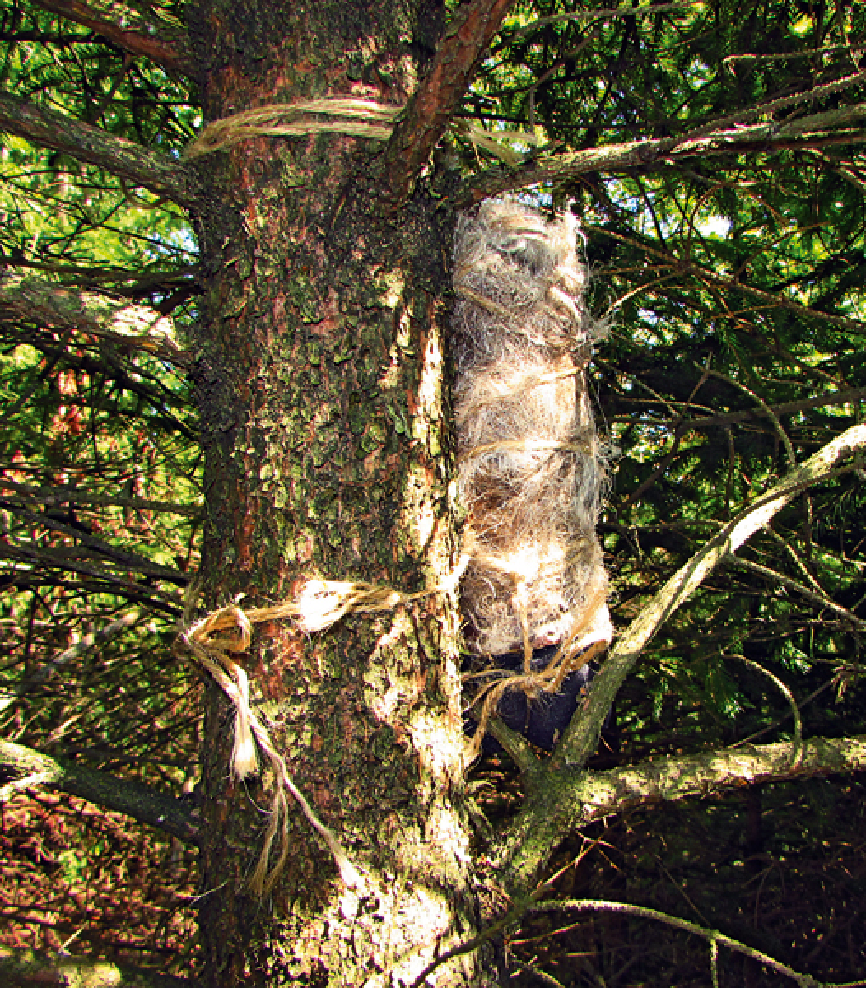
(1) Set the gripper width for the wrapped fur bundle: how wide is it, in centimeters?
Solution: 9.5 cm.
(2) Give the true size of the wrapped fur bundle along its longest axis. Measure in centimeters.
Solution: 35.0 cm.
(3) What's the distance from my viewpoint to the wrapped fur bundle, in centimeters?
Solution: 67.1 cm.
